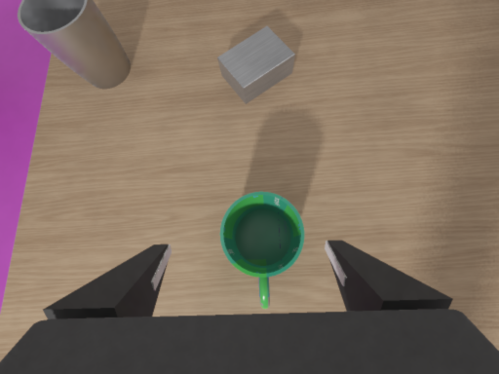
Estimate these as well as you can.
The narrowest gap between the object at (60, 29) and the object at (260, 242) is 283 mm.
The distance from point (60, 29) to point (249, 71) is 225 mm.
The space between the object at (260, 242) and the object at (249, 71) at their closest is 156 mm.
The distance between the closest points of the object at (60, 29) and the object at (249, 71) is 148 mm.
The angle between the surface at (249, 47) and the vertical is 90°.
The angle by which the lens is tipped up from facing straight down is 15°.
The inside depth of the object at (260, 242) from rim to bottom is 78 mm.
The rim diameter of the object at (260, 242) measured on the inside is 74 mm.
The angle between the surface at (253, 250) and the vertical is 90°.
